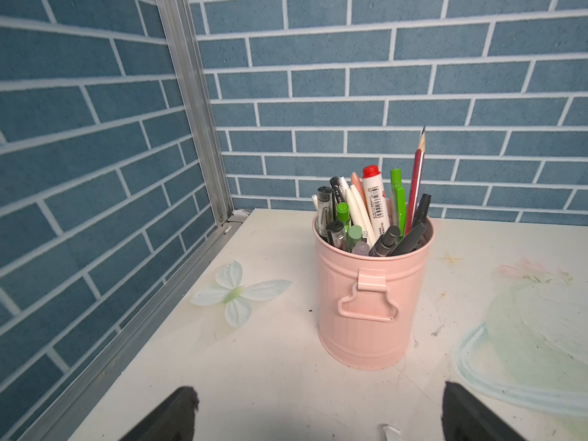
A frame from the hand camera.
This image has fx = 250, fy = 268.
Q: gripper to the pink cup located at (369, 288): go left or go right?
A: Right.
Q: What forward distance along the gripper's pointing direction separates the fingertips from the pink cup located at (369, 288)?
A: 0.076 m.
